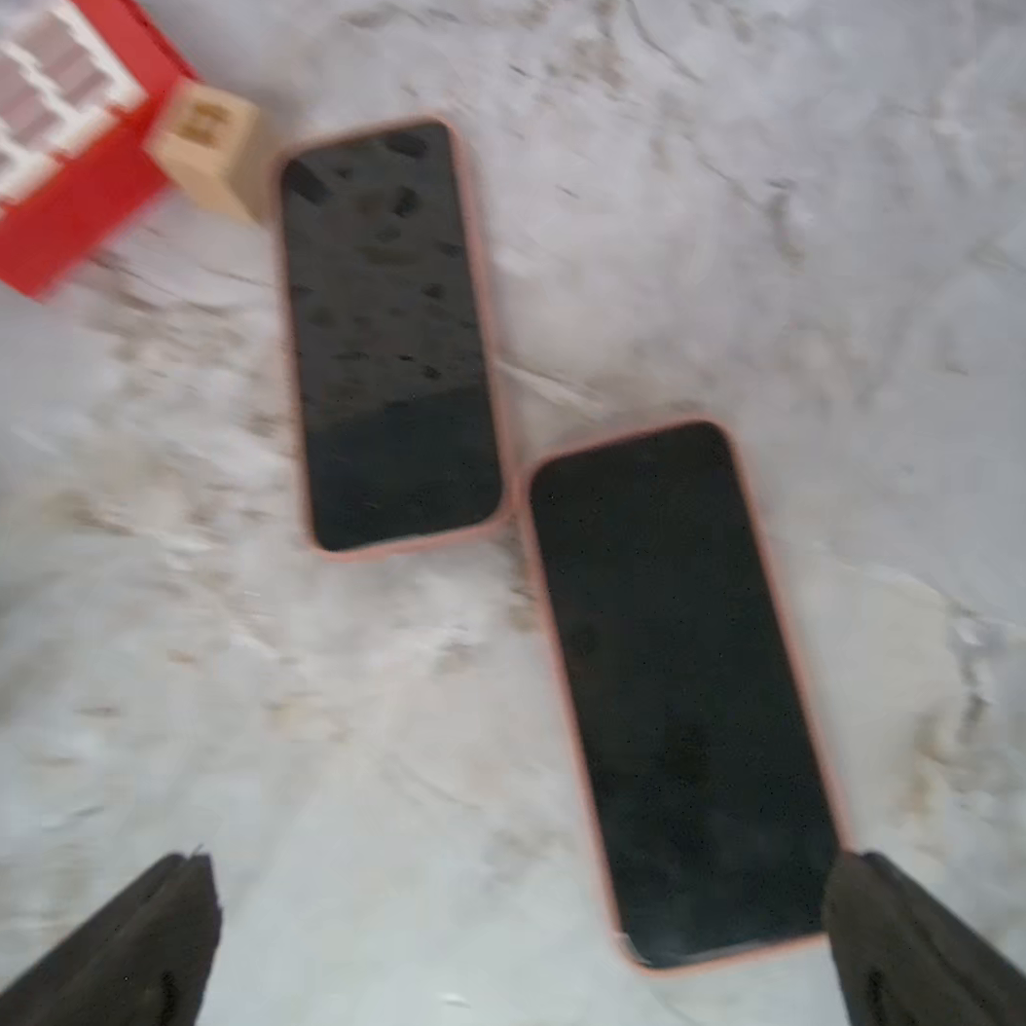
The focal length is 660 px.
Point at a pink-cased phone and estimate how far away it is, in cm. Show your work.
Position in the image: (485, 527)
Opposite edges: (285, 351), (494, 323)
Apparent size = sqrt((494 - 285)**2 + (351 - 323)**2) = 211 px
True size ~ 7.4 cm
Depth = focal length * true size / apparent size = 660 * 7.4 / 211 = 23.1 cm
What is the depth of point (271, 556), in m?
0.228
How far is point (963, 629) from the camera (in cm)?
20.9
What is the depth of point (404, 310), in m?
0.231
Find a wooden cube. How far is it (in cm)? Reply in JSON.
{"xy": [212, 149], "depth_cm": 22.6}
